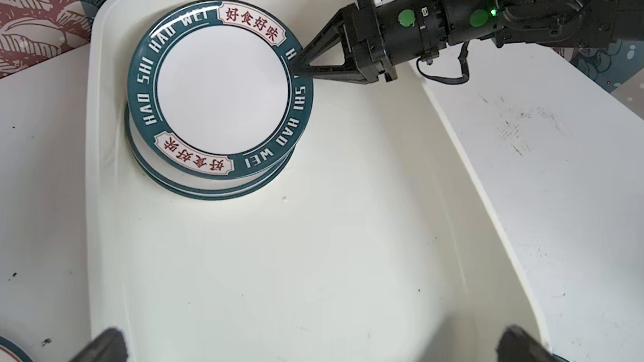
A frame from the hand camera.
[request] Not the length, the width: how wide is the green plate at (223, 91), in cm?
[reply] 18.4
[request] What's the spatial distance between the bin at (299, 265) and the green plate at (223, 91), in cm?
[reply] 18.1
